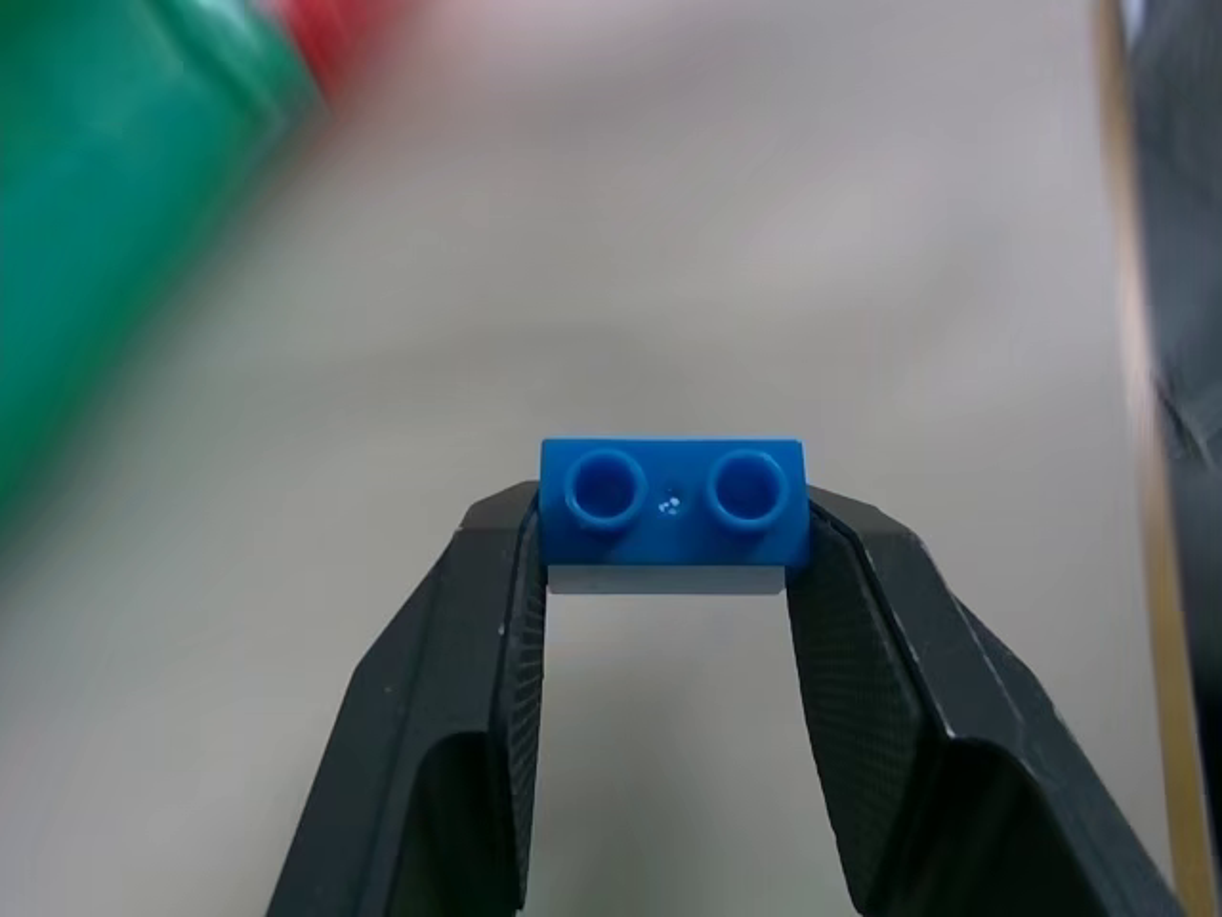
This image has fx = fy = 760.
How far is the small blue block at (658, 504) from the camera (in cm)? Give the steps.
True span ≈ 3.1 cm
Endpoints: (541, 504), (806, 504)
Span in the image = 806 - 541 = 265 px
Depth = focal length * true span / span in the image = 760 * 3.1 / 265 = 8.9 cm
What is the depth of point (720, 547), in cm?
8.6
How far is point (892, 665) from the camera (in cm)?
6.4
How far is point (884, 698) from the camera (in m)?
0.066
